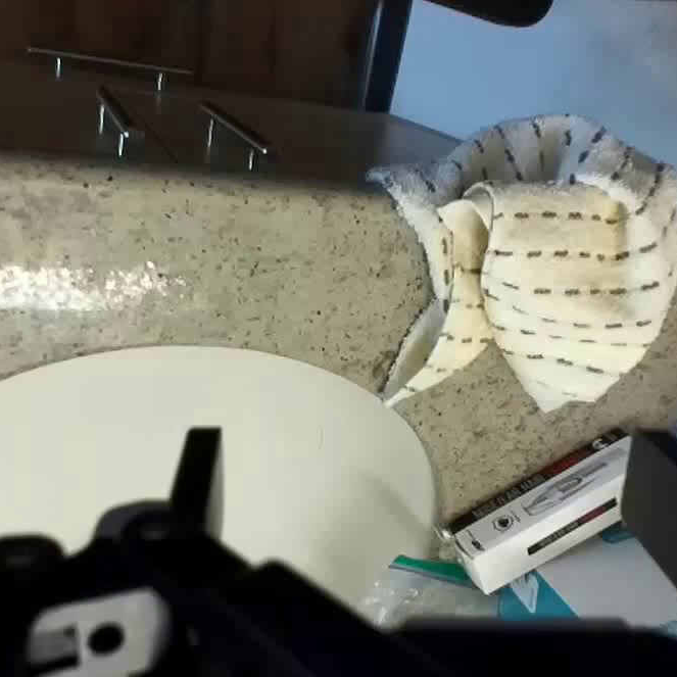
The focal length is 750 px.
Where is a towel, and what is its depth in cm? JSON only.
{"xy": [541, 210], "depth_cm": 41.9}
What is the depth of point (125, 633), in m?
0.115
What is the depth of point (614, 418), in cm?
57.8
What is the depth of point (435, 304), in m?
0.472
